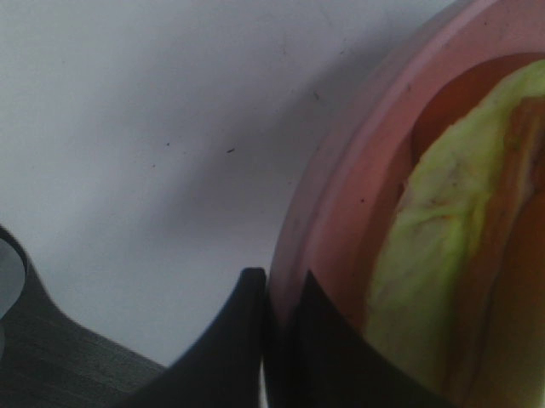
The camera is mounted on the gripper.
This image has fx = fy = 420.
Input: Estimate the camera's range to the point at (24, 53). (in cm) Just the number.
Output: 17.1
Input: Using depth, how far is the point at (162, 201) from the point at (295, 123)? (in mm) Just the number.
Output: 79
